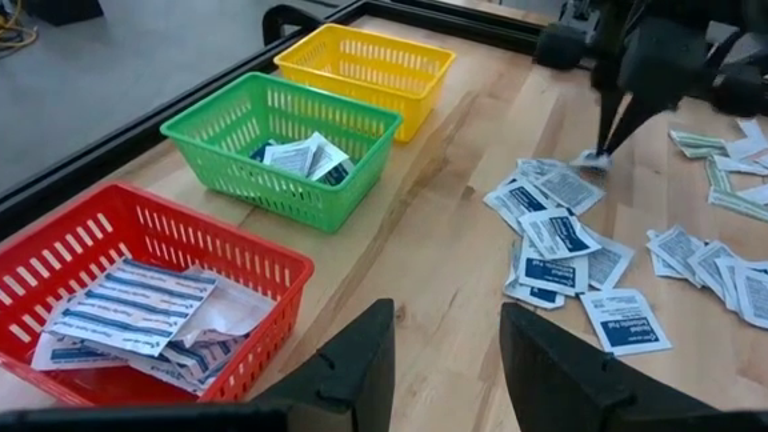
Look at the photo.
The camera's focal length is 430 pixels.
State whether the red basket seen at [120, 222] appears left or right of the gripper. left
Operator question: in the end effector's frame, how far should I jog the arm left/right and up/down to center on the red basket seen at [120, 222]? left: 19.9 cm, down: 2.5 cm
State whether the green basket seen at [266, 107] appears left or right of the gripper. left
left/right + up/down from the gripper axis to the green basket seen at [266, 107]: left: 14.6 cm, up: 3.8 cm
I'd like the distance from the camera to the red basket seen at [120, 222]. about 27.5 cm
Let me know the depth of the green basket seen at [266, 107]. about 39.5 cm
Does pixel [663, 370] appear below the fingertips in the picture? yes
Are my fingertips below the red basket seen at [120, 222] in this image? yes
